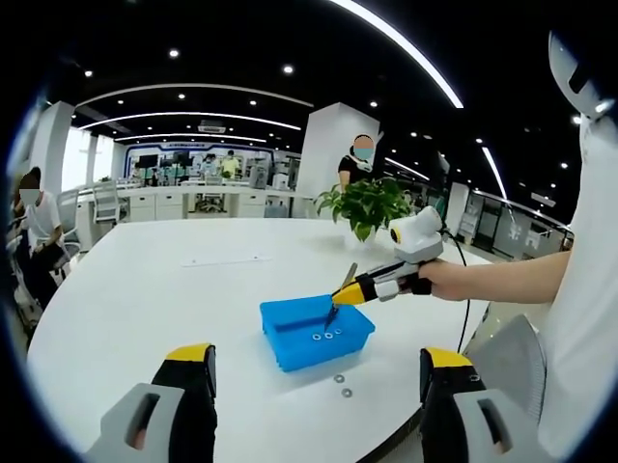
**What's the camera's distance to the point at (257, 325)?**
0.35 m

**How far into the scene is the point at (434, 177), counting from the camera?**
1.77 m

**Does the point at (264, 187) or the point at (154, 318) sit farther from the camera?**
The point at (264, 187)

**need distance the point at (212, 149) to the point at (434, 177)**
5.14 m

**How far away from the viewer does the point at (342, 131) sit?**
2.77 m

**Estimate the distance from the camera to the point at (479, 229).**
4.27 m

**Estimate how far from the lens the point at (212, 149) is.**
4.35 m

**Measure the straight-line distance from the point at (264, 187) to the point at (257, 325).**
3.12 m

